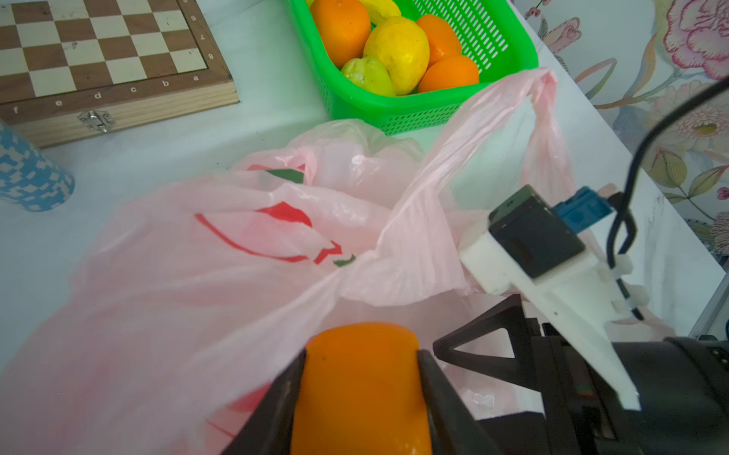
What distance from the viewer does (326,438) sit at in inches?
2.84

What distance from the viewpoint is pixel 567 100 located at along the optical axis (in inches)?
17.82

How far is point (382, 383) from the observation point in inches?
3.13

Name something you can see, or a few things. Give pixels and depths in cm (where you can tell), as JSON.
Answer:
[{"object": "orange fruit", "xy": [361, 386], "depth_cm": 7.8}, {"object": "blue-and-white cup", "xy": [31, 176]}]

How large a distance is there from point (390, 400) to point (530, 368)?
16.5cm

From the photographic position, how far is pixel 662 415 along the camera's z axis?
10.6 centimetres

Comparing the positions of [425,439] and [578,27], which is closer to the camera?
[425,439]

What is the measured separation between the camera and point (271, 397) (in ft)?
0.232

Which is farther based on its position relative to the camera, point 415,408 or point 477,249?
point 477,249

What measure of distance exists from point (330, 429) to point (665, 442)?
139mm

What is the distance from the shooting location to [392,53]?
10.78 inches

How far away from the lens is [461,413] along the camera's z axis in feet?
0.213

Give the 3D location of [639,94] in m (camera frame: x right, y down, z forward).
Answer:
(0.511, -0.217, 0.468)

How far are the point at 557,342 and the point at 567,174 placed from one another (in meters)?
0.094

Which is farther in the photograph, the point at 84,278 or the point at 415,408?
the point at 84,278

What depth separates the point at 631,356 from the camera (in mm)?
121

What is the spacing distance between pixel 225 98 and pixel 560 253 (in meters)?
0.308

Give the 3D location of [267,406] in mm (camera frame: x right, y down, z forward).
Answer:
(-25, 46, 68)
